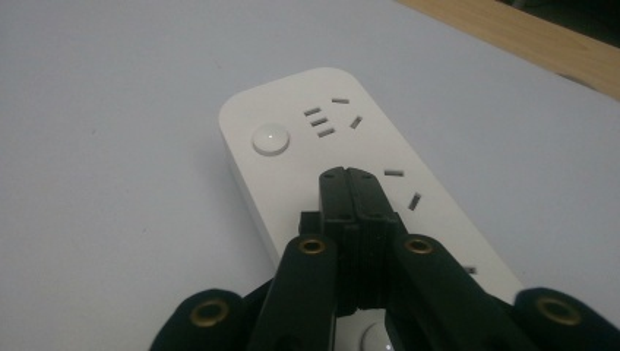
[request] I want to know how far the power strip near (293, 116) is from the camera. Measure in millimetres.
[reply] ~137 millimetres
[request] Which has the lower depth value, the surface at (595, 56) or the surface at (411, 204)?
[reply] the surface at (411, 204)
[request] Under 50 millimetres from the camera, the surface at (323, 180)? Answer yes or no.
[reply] no
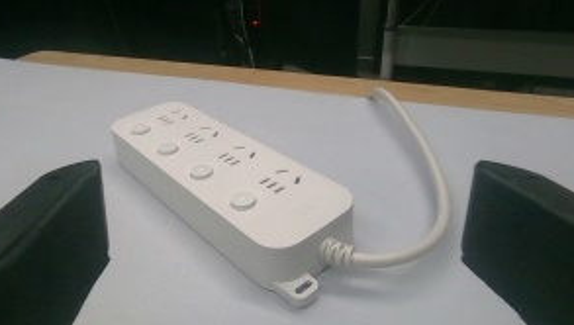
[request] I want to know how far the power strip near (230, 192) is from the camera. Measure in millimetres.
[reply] ~248 millimetres
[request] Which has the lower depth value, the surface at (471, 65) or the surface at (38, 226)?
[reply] the surface at (38, 226)
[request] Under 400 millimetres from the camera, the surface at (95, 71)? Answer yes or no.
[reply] no
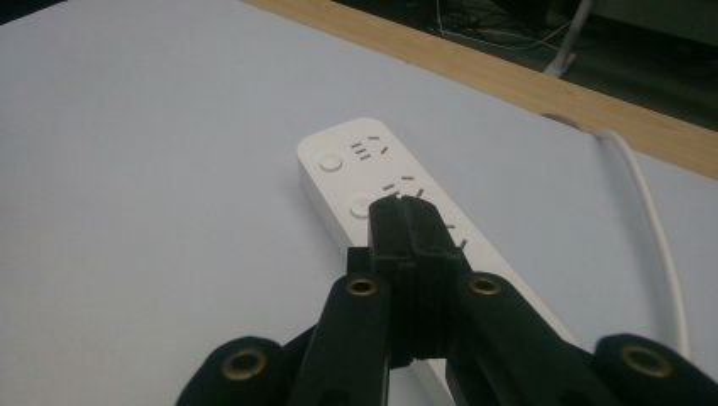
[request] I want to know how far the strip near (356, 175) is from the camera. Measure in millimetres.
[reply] ~236 millimetres
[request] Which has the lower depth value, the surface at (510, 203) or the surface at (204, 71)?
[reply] the surface at (510, 203)
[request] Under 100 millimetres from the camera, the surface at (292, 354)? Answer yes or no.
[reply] yes
